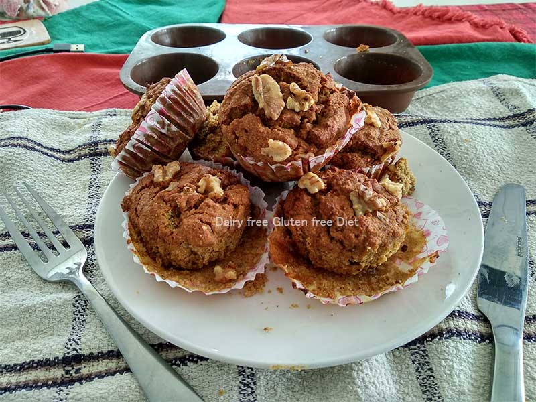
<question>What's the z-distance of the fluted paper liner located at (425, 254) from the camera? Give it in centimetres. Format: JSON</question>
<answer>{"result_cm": 34.2}</answer>
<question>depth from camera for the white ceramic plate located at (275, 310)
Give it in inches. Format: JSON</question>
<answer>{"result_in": 12.8}</answer>
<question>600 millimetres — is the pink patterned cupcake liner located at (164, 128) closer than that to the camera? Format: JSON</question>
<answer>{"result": true}</answer>
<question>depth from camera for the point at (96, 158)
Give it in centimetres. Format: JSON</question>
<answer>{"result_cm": 45.8}</answer>
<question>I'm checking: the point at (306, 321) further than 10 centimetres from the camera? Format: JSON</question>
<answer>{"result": true}</answer>
